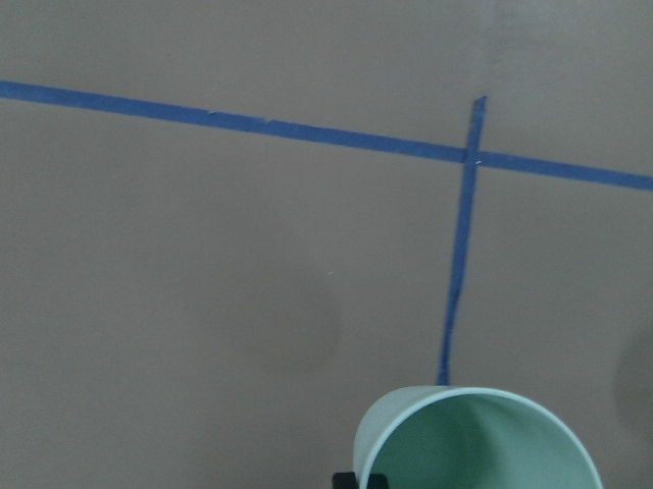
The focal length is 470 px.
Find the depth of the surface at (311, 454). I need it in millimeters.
293 millimeters.
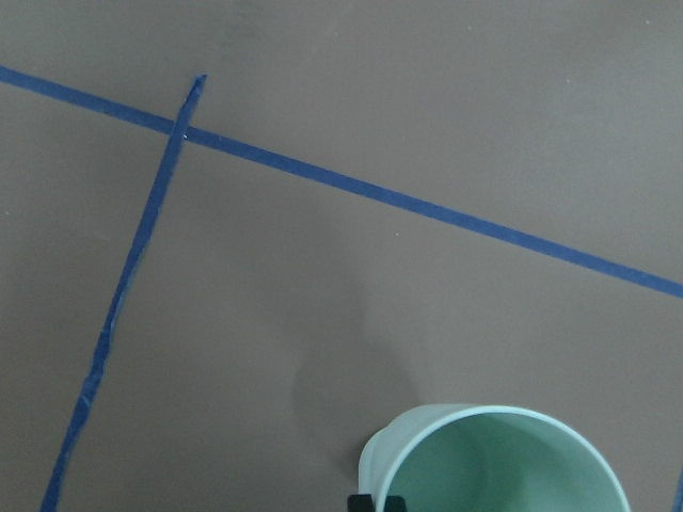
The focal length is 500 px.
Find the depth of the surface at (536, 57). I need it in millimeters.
345 millimeters.
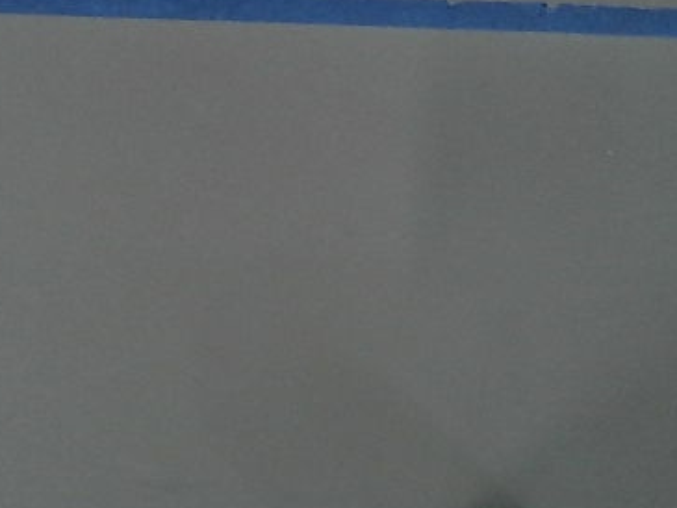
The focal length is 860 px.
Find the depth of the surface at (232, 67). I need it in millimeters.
269 millimeters.
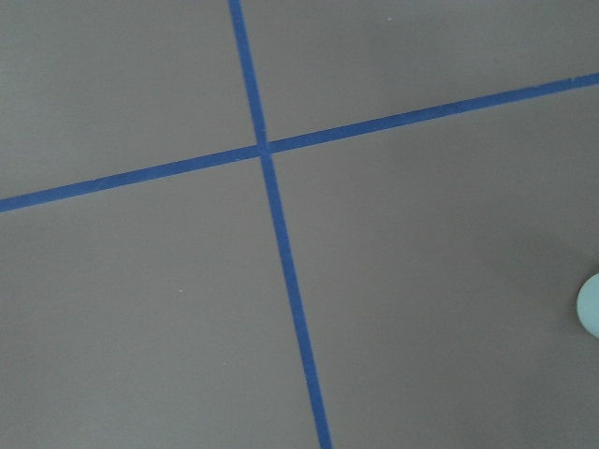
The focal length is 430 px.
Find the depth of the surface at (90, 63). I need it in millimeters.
350 millimeters.
